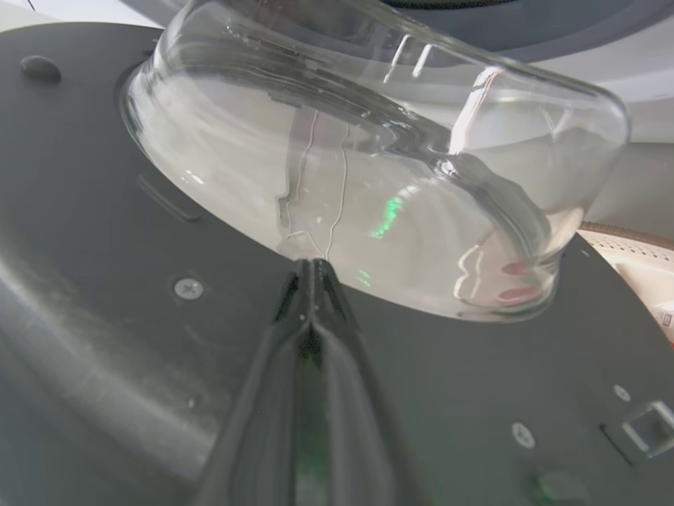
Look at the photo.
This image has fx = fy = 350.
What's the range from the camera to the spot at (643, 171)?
50.7 cm
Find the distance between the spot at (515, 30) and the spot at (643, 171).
34.4 cm
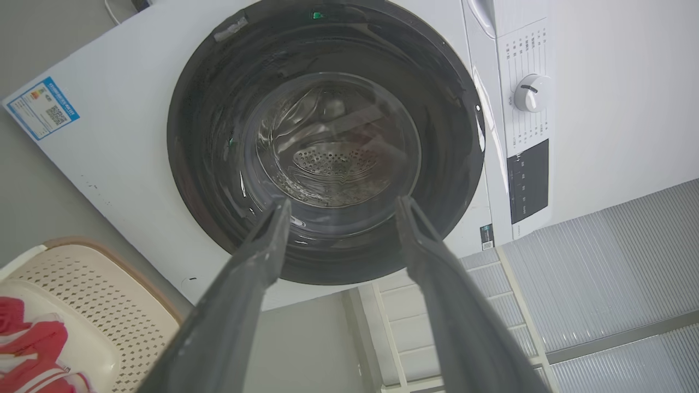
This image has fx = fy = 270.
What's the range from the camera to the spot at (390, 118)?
44.3 cm
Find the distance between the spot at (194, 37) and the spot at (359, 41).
22.3 cm
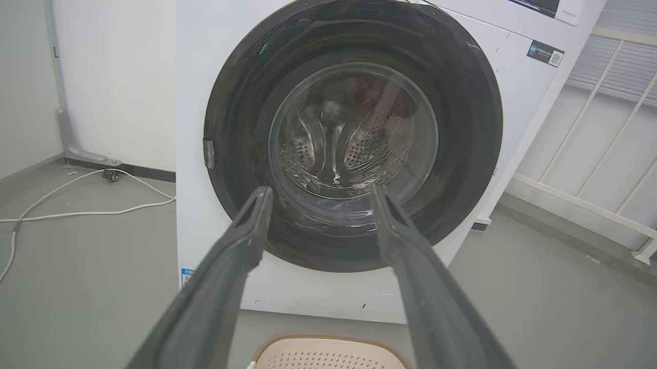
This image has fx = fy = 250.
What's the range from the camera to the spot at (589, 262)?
123.8 cm
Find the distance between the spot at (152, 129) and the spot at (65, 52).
38.7 cm
